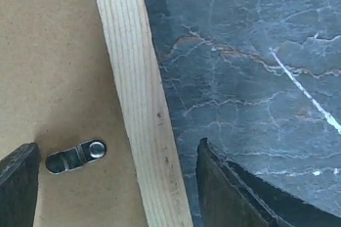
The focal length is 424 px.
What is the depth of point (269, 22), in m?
0.153
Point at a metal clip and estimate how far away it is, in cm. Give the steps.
Pixel: (76, 156)
Edges: (45, 167), (106, 147)
Size in the image = sqrt((106 - 45)^2 + (167 - 147)^2) = 64 px
Actual size ≈ 2.5 cm
Depth = focal length * actual size / size in the image = 424 * 2.5 / 64 = 16.6 cm
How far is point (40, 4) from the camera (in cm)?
15.6
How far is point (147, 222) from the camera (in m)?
0.161
